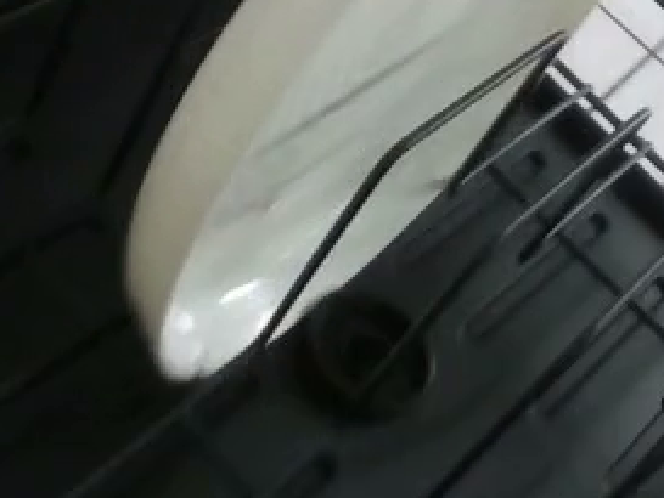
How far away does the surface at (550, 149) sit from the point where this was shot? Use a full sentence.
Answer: From the lens, the surface at (550, 149) is about 51 centimetres away.
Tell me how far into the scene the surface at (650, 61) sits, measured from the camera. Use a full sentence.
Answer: In this image, the depth of the surface at (650, 61) is roughly 57 centimetres.
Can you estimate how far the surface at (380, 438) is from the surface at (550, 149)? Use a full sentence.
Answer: Measured point to point, the surface at (550, 149) and the surface at (380, 438) are 15 centimetres apart.
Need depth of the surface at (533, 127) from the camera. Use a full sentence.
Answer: Looking through the camera, the surface at (533, 127) is about 49 centimetres away.
